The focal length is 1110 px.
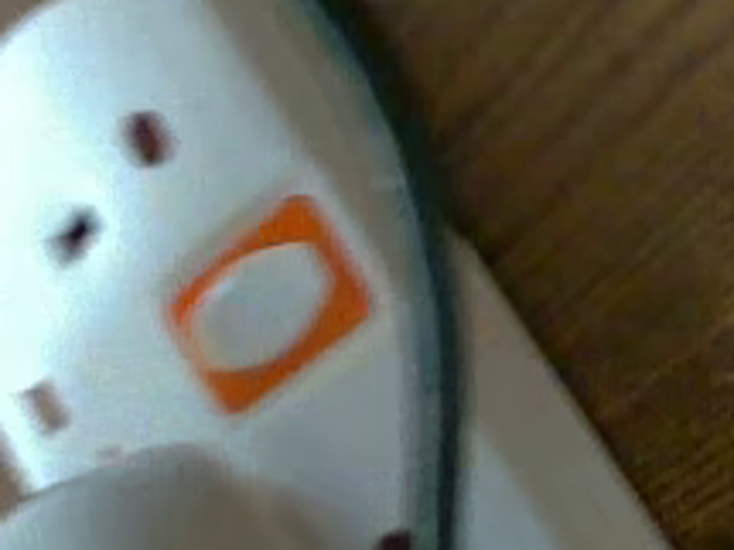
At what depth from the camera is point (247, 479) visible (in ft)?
0.386

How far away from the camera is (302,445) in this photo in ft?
0.394

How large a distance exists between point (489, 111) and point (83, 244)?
0.052 metres

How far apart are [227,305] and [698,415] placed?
0.053m

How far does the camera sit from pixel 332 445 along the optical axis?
0.389 feet

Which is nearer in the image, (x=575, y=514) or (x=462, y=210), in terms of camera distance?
(x=575, y=514)

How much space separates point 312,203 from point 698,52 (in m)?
0.044

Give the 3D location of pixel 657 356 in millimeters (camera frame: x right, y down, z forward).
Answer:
(32, 9, 117)

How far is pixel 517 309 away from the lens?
127mm

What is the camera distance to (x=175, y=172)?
13.1 centimetres

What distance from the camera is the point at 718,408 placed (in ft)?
0.372

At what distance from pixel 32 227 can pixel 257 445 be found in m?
0.045

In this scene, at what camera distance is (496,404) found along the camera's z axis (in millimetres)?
114

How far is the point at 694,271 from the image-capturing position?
114mm

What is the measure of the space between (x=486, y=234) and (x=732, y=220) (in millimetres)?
29

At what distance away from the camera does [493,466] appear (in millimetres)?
109

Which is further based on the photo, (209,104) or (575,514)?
(209,104)

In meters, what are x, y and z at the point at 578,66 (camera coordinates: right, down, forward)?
(0.023, -0.023, 0.120)

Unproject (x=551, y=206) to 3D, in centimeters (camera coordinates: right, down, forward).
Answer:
(2.1, -0.8, 12.4)
